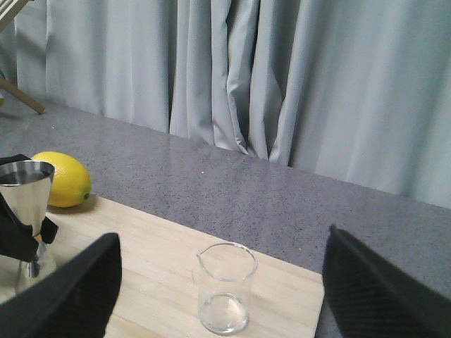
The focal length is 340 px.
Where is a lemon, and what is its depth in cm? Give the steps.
Position in the image: (71, 186)
Edges: (56, 152), (74, 205)
Apparent size = sqrt((74 - 56)^2 + (205 - 152)^2) = 56 px
Physical size ≈ 6.9 cm
Distance from the camera = focal length * physical size / apparent size = 340 * 6.9 / 56 = 41.9 cm
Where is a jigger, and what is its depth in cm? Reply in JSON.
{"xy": [29, 175], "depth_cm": 30.3}
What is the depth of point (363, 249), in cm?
9.7
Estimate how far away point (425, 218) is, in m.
0.55
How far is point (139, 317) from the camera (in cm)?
29.8
